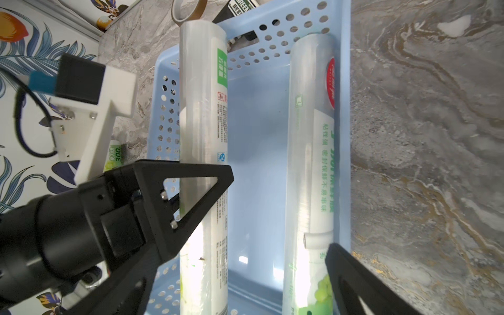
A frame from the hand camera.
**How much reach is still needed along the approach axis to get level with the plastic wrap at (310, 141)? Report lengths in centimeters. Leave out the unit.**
10.1

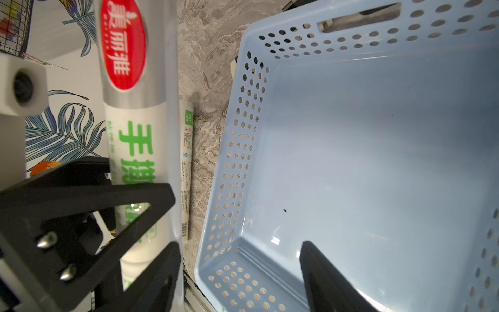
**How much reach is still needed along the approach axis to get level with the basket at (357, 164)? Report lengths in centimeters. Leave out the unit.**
11.6

